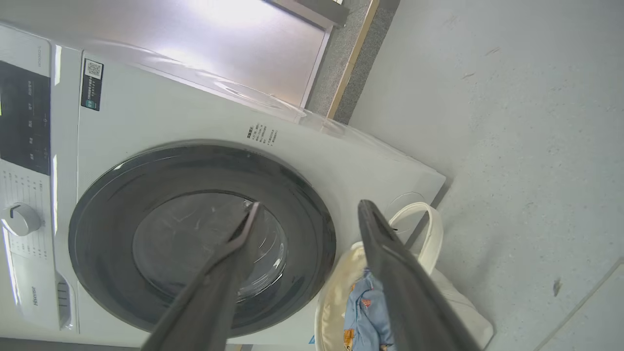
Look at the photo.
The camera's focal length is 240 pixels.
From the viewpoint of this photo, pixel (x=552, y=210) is 37.2 cm away.
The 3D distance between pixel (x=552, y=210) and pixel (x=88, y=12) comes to 163.1 cm.
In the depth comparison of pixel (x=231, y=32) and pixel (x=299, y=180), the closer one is pixel (x=299, y=180).
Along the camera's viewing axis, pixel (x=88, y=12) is 94.7 cm out.
